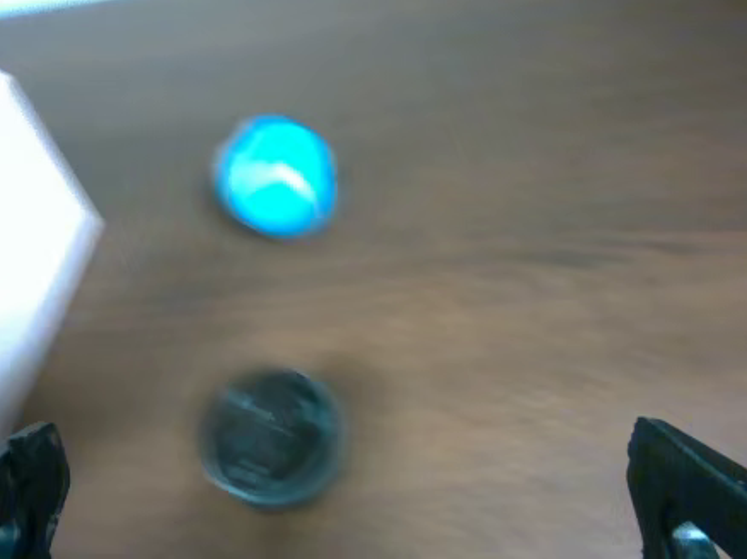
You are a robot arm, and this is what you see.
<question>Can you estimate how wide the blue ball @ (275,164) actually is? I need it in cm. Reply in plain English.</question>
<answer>Side to side, the width of the blue ball @ (275,164) is about 6.1 cm.</answer>
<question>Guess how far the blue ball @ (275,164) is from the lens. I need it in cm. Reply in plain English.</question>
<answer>In this image, the depth of the blue ball @ (275,164) is roughly 26.8 cm.</answer>
